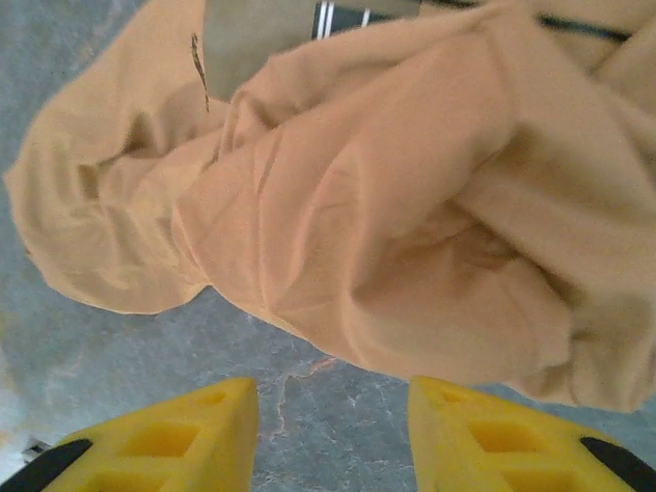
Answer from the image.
From the camera, how far is pixel x=55, y=251?
A) 42 centimetres B) 13 centimetres C) 20 centimetres D) 29 centimetres
Answer: D
Work out how far pixel x=249, y=18 is from the camera's viewpoint.
A) 2 centimetres B) 4 centimetres C) 16 centimetres D) 8 centimetres
Answer: C
Pixel x=529, y=113 or pixel x=85, y=223: which one is nearer the camera?
A) pixel x=529, y=113 B) pixel x=85, y=223
Answer: A
Pixel x=55, y=251 from pixel x=171, y=76, distance?
A) 18 centimetres B) 10 centimetres
Answer: A
hey which is further back, pixel x=44, y=387 or pixel x=444, y=393
A) pixel x=44, y=387 B) pixel x=444, y=393
Answer: A
How far does the camera sit from pixel x=171, y=76?
A) 12 centimetres B) 8 centimetres C) 19 centimetres D) 29 centimetres
Answer: C
Tell me how far it is between pixel x=249, y=18 and pixel x=444, y=393.
A) 15 centimetres B) 71 centimetres C) 33 centimetres
Answer: A
